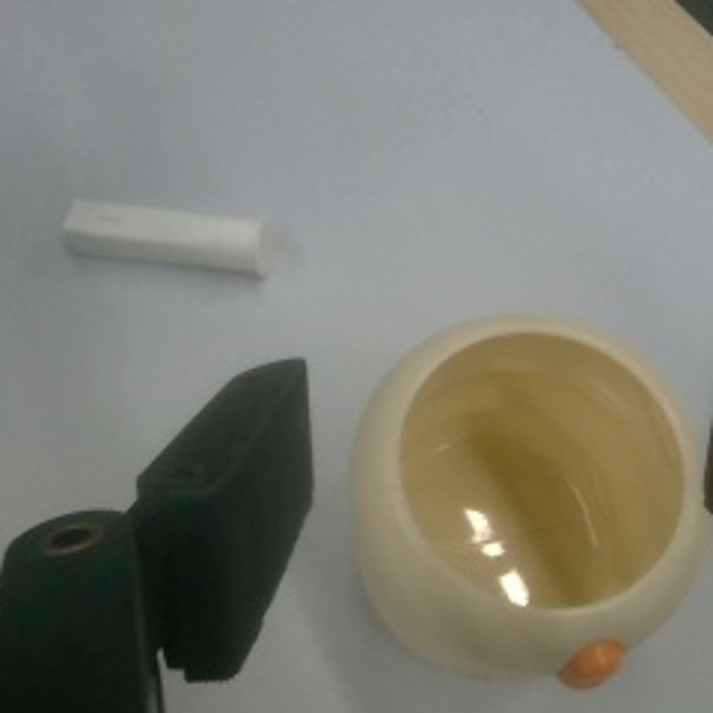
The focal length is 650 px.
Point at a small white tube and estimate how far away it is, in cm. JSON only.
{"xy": [108, 230], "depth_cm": 29.2}
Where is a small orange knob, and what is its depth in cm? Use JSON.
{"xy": [589, 669], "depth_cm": 16.0}
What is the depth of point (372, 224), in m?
0.34
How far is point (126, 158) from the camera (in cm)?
33.8
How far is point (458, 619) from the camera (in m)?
0.16
